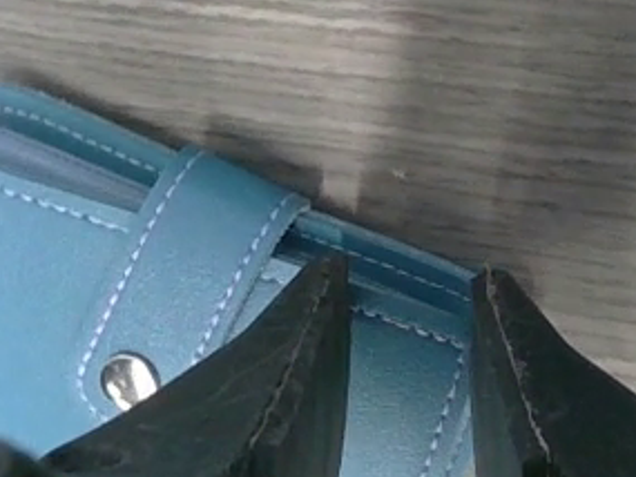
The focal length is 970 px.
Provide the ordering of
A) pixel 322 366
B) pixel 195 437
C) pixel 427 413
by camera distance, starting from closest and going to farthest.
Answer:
pixel 195 437
pixel 322 366
pixel 427 413

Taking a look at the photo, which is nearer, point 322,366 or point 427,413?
point 322,366

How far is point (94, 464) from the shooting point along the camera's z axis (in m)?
0.077

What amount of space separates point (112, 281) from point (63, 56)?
43mm

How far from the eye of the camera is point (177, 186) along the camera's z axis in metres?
0.162

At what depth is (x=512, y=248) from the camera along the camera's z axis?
0.154 m

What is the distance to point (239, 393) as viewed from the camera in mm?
93

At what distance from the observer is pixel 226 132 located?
16.7 cm

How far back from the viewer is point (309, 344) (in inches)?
4.24

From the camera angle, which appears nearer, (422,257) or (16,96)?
(422,257)

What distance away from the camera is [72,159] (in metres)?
0.174

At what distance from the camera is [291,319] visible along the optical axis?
0.380 feet

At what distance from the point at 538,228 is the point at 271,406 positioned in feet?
0.243

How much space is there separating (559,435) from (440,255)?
0.269 feet

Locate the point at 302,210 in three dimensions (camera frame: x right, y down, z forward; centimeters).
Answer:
(-0.2, -0.5, 16.2)

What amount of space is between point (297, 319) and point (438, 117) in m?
0.050

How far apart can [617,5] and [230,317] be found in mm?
76

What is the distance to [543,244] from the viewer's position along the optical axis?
152 millimetres

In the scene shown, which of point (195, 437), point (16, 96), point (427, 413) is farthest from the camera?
point (16, 96)

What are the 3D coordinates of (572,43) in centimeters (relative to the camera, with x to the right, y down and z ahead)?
(3.8, -2.9, 13.8)

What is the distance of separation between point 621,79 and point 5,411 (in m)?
0.121

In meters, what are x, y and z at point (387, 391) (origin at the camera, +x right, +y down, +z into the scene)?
(0.011, 0.024, 0.154)

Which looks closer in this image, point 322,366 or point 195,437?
point 195,437
